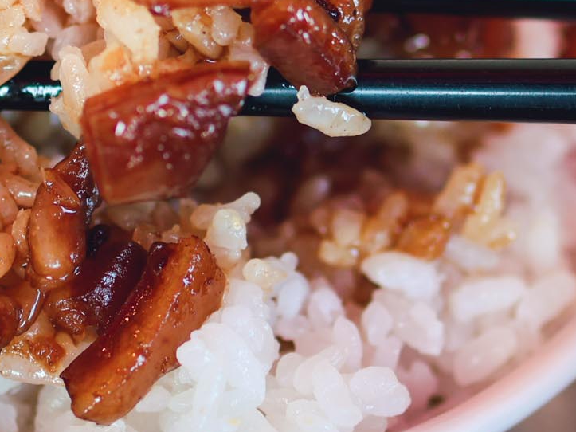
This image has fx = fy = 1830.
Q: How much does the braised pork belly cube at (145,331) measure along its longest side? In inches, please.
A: 0.8
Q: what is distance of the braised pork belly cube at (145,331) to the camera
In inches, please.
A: 6.4
